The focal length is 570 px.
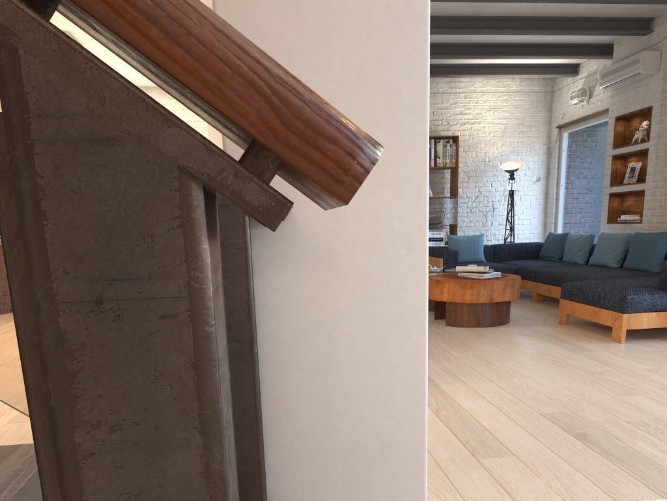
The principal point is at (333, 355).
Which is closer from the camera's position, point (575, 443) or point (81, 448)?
point (81, 448)

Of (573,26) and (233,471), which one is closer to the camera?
(233,471)

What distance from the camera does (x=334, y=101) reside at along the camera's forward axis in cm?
120

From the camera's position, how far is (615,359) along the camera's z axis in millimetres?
4029

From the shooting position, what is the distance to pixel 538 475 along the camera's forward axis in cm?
227

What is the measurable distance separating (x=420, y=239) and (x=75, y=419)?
1.09 m

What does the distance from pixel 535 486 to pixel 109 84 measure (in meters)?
2.19

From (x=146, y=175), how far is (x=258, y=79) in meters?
0.07

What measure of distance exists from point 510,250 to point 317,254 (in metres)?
7.31

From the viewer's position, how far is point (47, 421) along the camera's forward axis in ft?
1.03

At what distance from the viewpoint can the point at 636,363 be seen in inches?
154

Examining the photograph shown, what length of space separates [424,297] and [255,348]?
0.41 m

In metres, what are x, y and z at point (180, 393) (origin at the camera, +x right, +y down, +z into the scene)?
(-0.08, 0.02, 0.30)

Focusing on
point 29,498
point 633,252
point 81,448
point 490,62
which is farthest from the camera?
point 490,62

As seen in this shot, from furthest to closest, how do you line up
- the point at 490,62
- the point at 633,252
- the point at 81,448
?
the point at 490,62
the point at 633,252
the point at 81,448

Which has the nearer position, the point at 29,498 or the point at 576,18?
the point at 29,498

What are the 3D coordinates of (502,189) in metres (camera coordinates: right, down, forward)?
(2.63, -2.59, 8.83)

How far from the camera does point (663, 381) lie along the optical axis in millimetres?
3463

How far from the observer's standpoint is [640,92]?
20.9 feet

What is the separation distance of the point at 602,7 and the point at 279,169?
696cm

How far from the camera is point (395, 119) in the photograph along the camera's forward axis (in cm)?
123

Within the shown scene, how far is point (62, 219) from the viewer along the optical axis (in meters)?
0.27

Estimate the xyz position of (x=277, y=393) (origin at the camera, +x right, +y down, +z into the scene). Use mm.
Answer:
(-131, 87, 1332)
